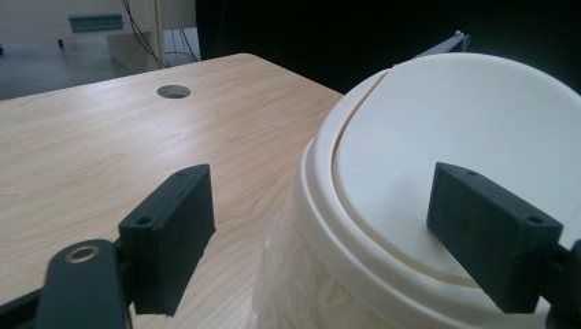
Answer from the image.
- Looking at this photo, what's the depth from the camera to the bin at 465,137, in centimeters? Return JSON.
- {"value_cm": 12.2}
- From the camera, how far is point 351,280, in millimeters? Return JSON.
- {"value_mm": 107}
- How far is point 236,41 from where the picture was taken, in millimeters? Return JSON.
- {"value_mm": 1397}
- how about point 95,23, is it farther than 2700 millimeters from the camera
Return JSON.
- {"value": false}
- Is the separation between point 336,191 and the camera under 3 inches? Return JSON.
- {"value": false}
